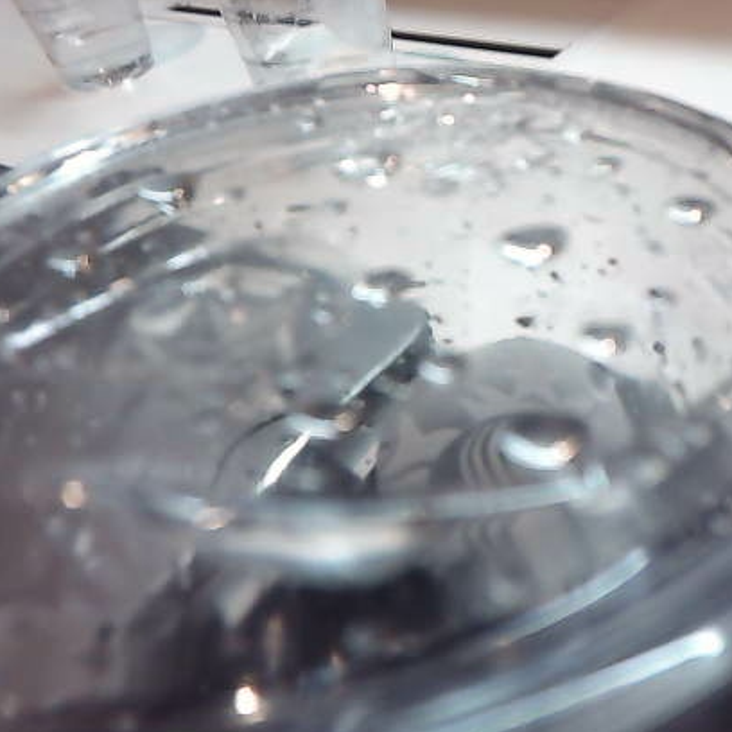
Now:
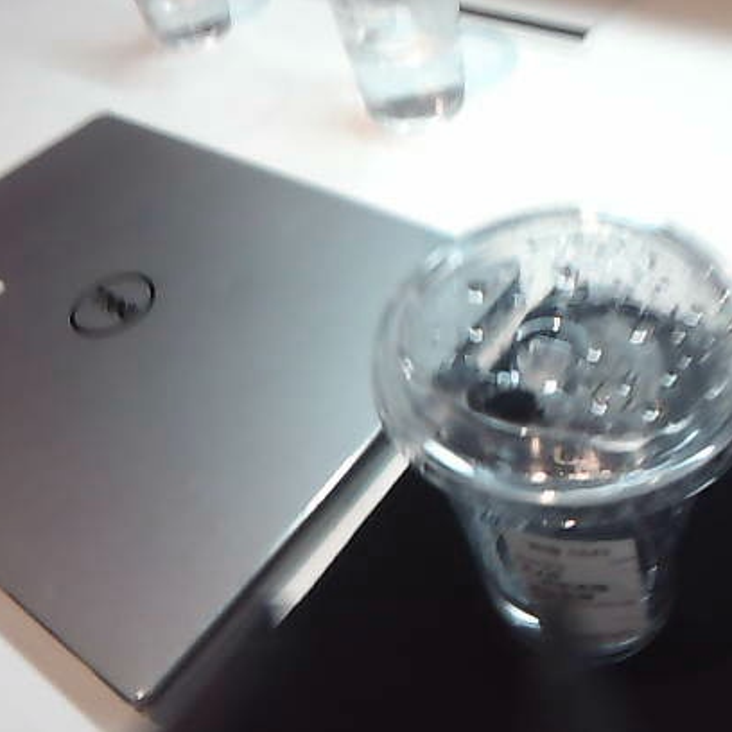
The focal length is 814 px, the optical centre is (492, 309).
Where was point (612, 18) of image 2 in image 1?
[590, 36]
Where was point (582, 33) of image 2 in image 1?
[553, 51]
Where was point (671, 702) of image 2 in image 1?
out of view
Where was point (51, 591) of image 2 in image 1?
out of view
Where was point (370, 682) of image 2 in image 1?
out of view
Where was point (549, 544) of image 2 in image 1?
out of view
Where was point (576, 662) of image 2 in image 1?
out of view
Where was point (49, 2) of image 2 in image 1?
out of view
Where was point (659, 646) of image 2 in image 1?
out of view
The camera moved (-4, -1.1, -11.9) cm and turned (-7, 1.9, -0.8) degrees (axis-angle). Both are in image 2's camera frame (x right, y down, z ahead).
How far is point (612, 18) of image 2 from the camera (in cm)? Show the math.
In image 1: (590, 36)
Lens distortion: small
With the camera's turn undone = (590, 36) rotated by (7, -1.9, 0.8) degrees = (572, -77)
Disparity in y = -77 - 18 = -95 px
Pixels from centre = -77 - 309 = -386 px
Depth = (focal length * move down - pixels from centre * move ahead) / disparity = (814 * (-1.1) - (-386) * (-11.9)) / (-95) = (-895.4 - 4593.4) / (-95) = -5488.8 / (-95) = 57.8 cm
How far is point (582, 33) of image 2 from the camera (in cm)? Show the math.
In image 1: (553, 51)
Lens distortion: small
With the camera's turn undone = (553, 51) rotated by (7, -1.9, 0.8) degrees = (533, -62)
Disparity in y = -62 - 33 = -95 px
Pixels from centre = -62 - 309 = -371 px
Depth = (focal length * move down - pixels from centre * move ahead) / disparity = (814 * (-1.1) - (-371) * (-11.9)) / (-95) = (-895.4 - 4414.9) / (-95) = -5310.3 / (-95) = 55.9 cm
